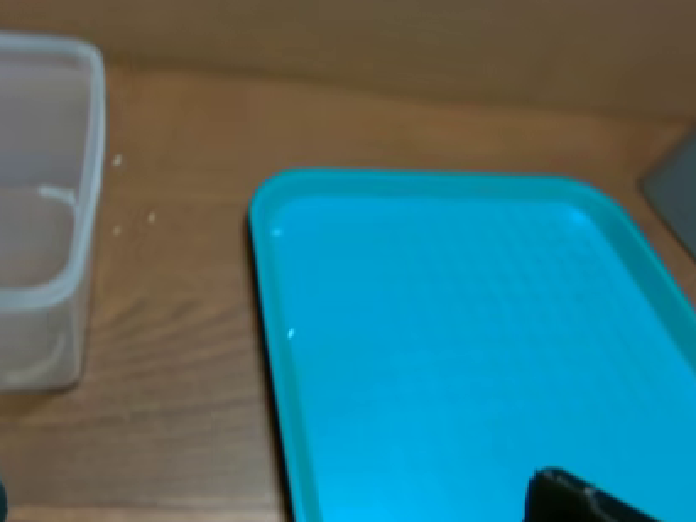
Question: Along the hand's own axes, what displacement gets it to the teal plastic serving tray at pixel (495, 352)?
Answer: right: 14.5 centimetres, then down: 11.4 centimetres, then forward: 22.7 centimetres

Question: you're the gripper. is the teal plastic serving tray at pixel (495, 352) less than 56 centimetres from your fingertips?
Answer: yes

